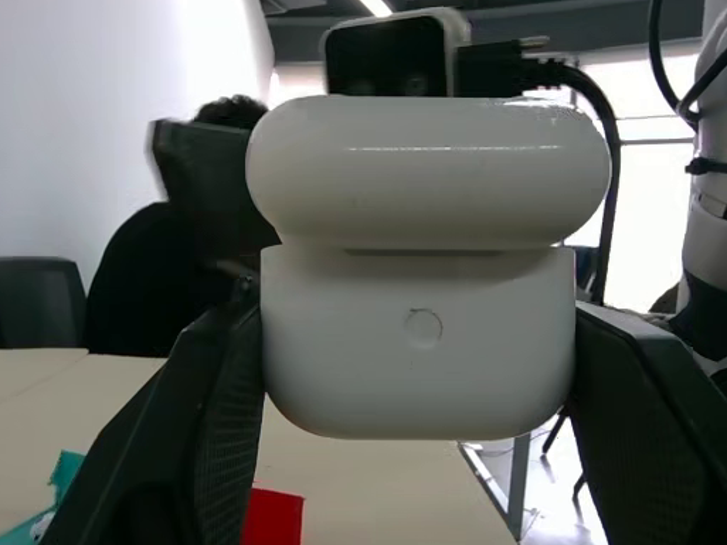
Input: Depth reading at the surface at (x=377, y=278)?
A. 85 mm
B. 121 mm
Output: A. 85 mm
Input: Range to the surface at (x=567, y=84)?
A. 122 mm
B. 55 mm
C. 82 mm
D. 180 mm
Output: D. 180 mm
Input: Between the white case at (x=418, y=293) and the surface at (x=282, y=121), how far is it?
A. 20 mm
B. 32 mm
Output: B. 32 mm
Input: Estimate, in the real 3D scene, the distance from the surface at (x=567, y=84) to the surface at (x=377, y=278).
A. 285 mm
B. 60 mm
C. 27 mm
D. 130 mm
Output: D. 130 mm
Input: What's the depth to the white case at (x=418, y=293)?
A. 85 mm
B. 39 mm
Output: A. 85 mm
